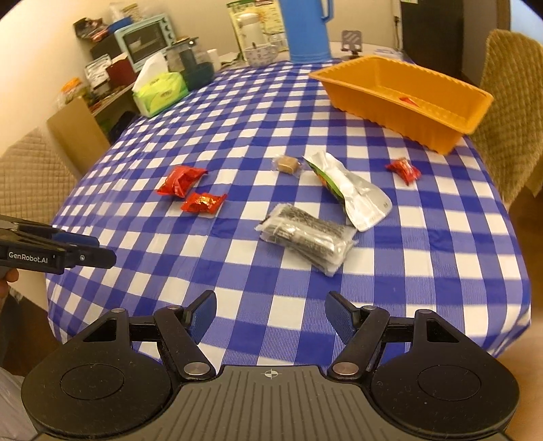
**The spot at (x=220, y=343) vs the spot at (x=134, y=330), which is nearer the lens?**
The spot at (x=134, y=330).

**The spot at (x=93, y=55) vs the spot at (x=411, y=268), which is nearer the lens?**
The spot at (x=411, y=268).

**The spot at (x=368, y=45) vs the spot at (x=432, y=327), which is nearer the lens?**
The spot at (x=432, y=327).

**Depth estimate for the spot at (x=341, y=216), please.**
25.4 centimetres.

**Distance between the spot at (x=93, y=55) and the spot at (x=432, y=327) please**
172.5 centimetres.

